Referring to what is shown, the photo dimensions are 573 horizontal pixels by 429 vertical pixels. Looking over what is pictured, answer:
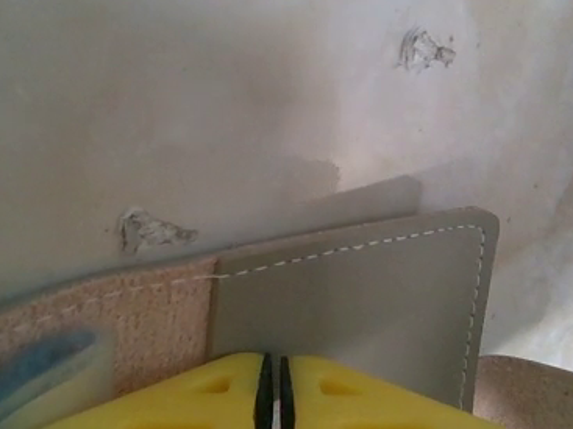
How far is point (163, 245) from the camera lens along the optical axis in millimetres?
83

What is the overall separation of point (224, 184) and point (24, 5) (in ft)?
0.116

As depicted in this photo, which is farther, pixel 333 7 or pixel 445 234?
pixel 445 234

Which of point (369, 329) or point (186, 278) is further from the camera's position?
point (369, 329)

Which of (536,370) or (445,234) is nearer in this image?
(445,234)

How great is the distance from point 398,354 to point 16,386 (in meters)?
0.075

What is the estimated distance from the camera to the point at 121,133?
72 millimetres

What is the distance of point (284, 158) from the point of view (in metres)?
0.090

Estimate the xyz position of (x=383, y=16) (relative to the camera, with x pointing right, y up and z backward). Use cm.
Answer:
(1.5, 3.0, -9.1)

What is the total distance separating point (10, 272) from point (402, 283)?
2.75 inches

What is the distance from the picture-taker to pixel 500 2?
0.108 metres

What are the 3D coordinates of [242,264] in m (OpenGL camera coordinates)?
(-0.006, -0.007, -0.091)

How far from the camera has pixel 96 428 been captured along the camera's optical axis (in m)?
0.069

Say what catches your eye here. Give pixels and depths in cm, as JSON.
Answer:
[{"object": "stitched grey card holder", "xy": [359, 303], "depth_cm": 11.0}]

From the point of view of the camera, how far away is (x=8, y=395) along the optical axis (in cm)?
6.9

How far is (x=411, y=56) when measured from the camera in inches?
3.88

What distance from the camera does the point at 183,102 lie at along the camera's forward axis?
76 mm

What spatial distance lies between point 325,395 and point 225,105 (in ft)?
0.127
